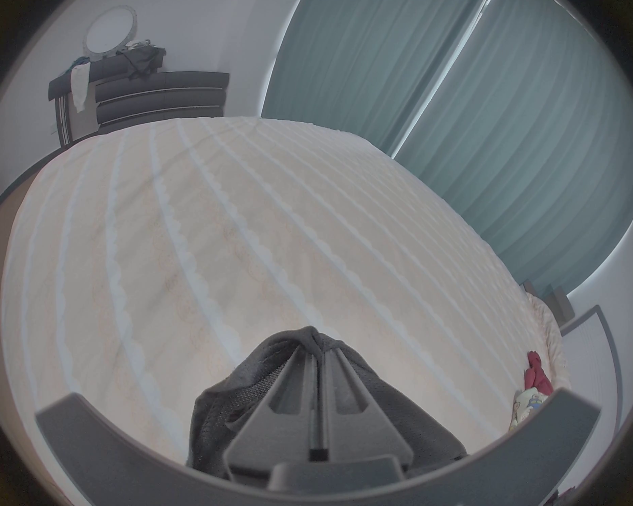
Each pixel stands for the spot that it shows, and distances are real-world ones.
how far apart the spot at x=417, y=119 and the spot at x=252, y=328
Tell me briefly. I get 56.4 inches.
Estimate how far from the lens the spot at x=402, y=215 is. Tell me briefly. Close to 16.1 inches.
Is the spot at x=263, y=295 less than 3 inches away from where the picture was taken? No.
